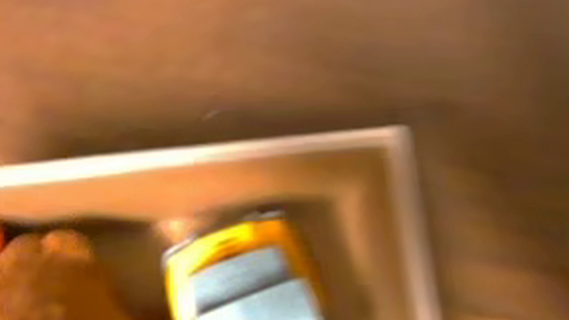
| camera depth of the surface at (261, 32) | 33.5 cm. |
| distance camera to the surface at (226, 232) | 25.0 cm. |
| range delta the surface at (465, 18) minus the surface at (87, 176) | 12.2 cm. |
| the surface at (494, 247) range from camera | 30.6 cm. |
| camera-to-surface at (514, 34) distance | 33.7 cm. |
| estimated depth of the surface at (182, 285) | 23.6 cm. |
